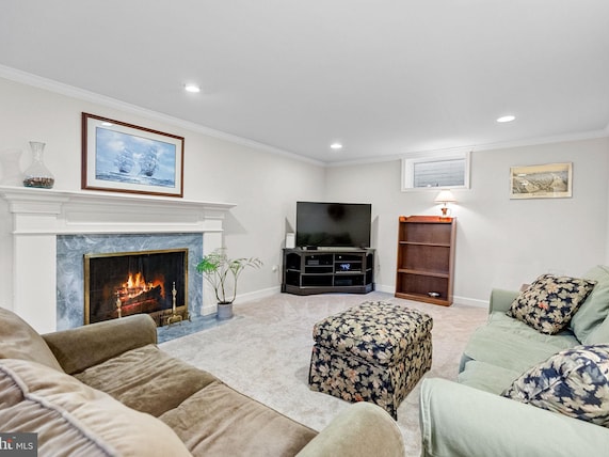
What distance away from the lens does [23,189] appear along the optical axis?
2443 mm

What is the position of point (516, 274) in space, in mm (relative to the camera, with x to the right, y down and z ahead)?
(2927, 640, 4245)

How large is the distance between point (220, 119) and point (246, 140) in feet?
2.93

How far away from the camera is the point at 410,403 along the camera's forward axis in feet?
6.81

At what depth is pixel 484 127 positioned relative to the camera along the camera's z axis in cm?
366

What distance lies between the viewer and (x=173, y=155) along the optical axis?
3.62 metres

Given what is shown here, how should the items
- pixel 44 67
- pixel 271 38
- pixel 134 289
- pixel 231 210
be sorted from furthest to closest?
pixel 231 210 → pixel 134 289 → pixel 44 67 → pixel 271 38

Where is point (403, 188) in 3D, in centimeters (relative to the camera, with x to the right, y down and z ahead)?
(167, -67, 518)

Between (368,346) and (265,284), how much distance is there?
3157mm

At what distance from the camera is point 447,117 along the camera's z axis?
11.0ft

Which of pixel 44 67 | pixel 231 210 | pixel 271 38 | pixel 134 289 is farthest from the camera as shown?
pixel 231 210

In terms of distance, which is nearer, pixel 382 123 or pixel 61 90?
pixel 61 90

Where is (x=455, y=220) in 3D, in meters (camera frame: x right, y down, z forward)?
(2.30, -0.12, 4.68)

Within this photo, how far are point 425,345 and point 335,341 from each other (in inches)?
32.2

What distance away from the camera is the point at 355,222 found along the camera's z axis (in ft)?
17.6

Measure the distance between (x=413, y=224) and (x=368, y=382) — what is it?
3.57 meters

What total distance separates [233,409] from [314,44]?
212 centimetres

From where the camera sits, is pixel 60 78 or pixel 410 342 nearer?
pixel 410 342

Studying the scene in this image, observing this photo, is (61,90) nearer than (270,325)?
Yes

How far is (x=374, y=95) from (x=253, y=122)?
1.50m

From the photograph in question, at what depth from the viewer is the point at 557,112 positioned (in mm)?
3132

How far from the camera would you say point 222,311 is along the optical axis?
12.4ft

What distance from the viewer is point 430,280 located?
502 cm
